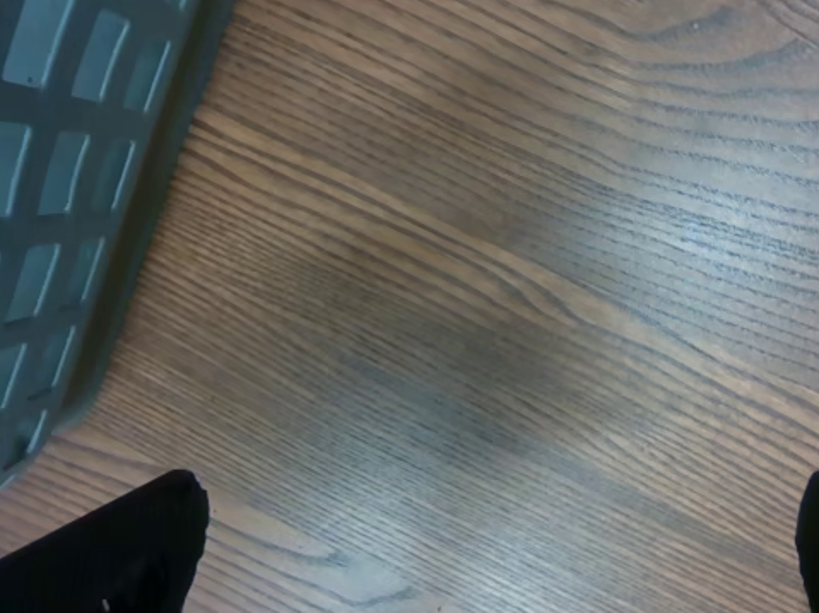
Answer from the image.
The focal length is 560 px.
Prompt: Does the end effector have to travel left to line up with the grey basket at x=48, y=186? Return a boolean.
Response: True

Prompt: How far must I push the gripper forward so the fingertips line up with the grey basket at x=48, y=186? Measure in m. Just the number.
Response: 0.091

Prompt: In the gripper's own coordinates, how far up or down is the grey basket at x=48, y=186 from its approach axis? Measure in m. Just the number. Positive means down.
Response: -0.032

